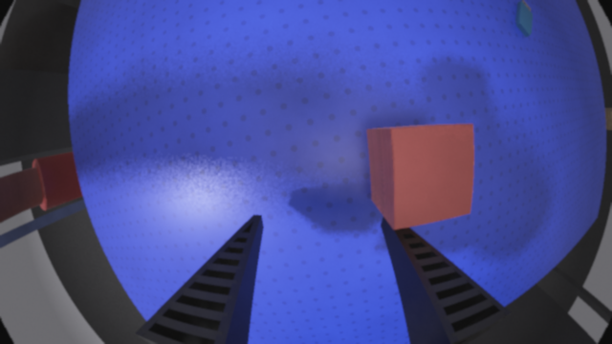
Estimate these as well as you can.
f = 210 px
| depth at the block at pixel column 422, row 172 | 7.9 centimetres |
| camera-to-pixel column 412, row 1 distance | 9.9 centimetres |
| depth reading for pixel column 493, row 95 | 10.7 centimetres |
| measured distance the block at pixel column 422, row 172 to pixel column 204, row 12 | 17.0 centimetres |
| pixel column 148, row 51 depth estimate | 11.5 centimetres |
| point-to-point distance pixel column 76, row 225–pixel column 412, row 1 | 224.4 centimetres |
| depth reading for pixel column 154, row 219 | 14.2 centimetres |
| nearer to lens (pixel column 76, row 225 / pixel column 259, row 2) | pixel column 259, row 2 |
